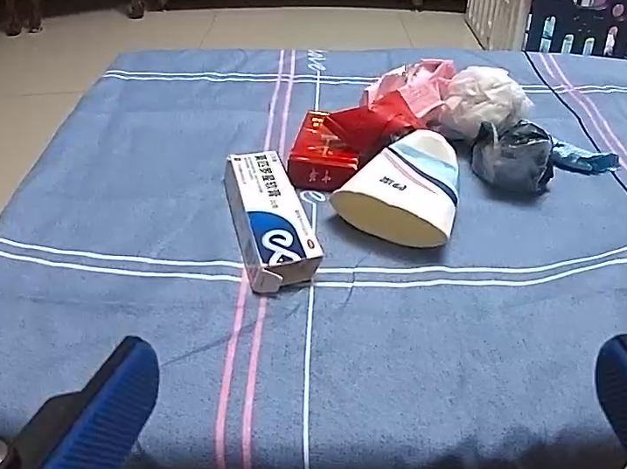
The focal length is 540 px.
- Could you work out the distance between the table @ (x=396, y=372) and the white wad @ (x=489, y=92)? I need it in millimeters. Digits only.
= 284
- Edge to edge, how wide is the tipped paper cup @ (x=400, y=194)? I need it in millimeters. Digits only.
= 91
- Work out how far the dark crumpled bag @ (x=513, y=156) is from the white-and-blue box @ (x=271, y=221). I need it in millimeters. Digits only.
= 204
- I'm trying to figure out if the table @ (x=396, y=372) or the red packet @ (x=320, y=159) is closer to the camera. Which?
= table
